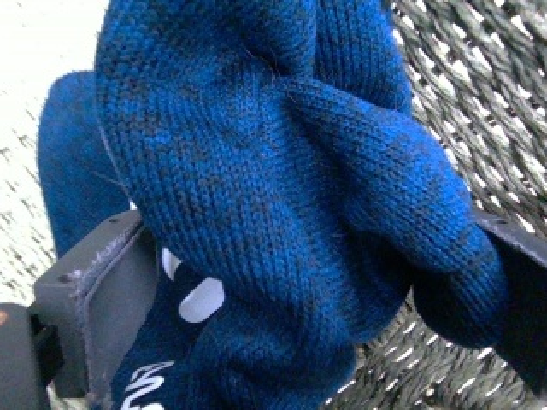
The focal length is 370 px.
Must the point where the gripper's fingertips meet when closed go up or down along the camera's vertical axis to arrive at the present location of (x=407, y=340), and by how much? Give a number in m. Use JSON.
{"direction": "down", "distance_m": 0.050}

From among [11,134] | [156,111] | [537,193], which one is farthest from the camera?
[11,134]

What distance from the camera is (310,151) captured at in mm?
72

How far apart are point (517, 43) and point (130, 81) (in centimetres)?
11.3

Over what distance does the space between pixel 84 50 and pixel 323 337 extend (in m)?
0.183

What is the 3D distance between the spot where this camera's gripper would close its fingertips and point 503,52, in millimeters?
86

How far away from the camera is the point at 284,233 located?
69 mm

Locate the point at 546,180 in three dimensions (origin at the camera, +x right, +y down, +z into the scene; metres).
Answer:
(0.101, -0.009, 0.137)

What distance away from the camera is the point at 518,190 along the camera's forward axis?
15.2 cm

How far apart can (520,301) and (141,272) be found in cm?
8.0

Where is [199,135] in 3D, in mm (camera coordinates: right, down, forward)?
(-13, -12, 65)

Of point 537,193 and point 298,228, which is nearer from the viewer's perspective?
point 298,228

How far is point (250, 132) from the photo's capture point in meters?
0.068

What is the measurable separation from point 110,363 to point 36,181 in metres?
0.133

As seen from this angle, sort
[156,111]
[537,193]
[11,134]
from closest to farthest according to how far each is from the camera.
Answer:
[156,111]
[537,193]
[11,134]

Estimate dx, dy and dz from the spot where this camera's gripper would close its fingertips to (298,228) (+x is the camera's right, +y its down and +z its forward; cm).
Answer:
(-0.3, -0.3, -4.2)

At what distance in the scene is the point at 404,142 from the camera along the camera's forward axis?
6.7 cm

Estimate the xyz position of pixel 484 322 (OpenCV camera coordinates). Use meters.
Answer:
(0.043, 0.024, 0.075)

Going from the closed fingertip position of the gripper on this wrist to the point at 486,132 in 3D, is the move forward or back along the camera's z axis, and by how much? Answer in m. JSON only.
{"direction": "forward", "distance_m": 0.033}

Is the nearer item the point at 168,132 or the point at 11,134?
the point at 168,132

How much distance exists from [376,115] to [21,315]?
0.071 m

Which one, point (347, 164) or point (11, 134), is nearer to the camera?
point (347, 164)

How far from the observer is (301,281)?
70 mm

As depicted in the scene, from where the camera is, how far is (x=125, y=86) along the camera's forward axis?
6.1cm

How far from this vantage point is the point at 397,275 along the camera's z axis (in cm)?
8.0

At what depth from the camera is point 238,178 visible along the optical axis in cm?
6.6

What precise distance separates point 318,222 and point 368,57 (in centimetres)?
3.4
